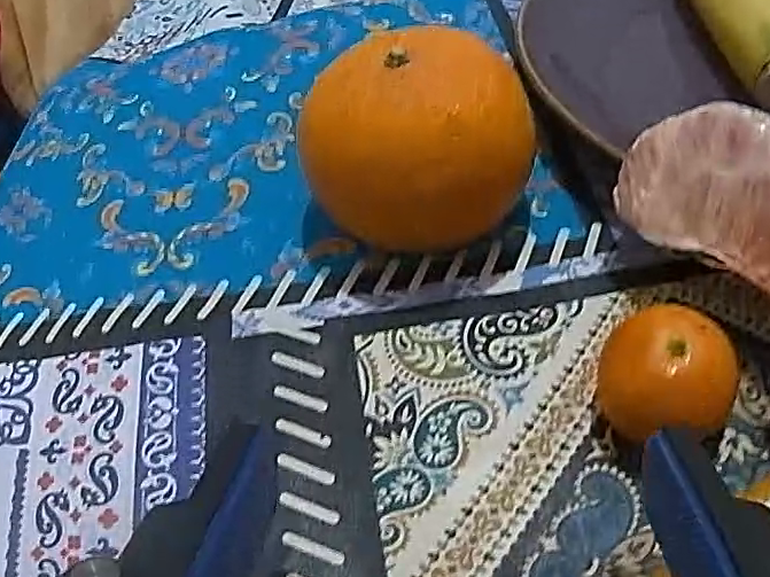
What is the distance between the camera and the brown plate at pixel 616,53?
25.4cm.
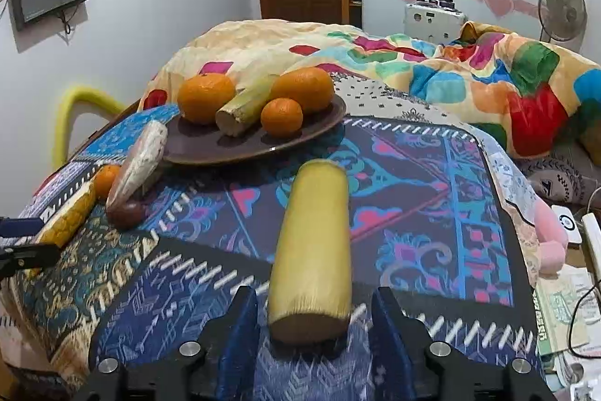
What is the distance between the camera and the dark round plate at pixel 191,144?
25.6cm.
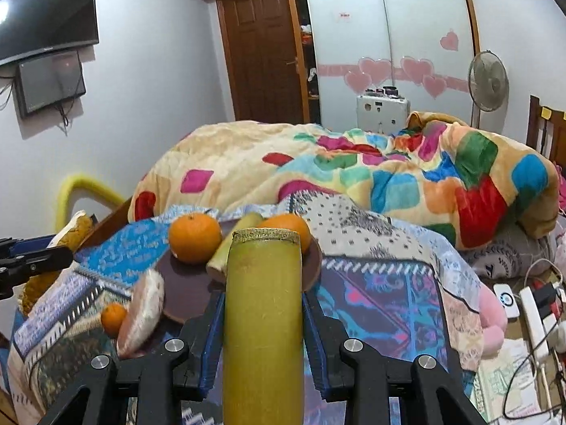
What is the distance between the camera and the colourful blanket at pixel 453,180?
45.0cm.
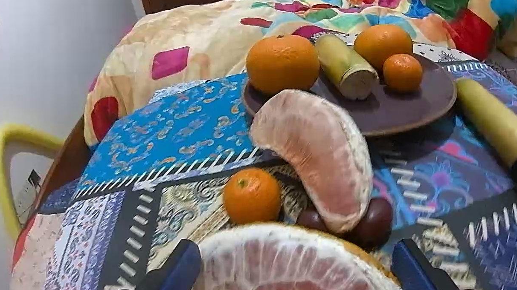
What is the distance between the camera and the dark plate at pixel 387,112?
19.9cm.
